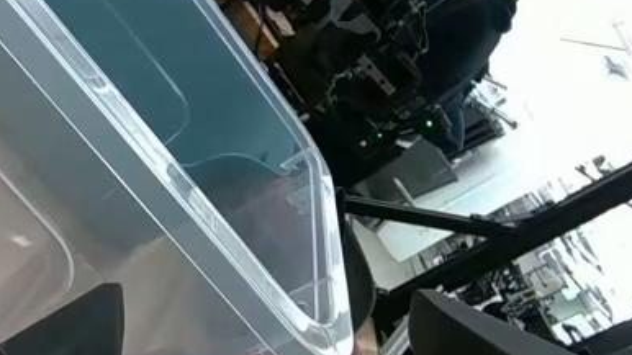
Operator: i need the depth for the spot at (365, 341)
[A] 65 centimeters
[B] 129 centimeters
Robot: A
Operator: Estimate how far from the lens the spot at (185, 72) is.
[A] 29 centimeters
[B] 14 centimeters
Robot: A
Operator: What is the distance between the camera and the spot at (194, 100)?
[A] 15 centimeters
[B] 8 centimeters
[C] 29 centimeters
Robot: C
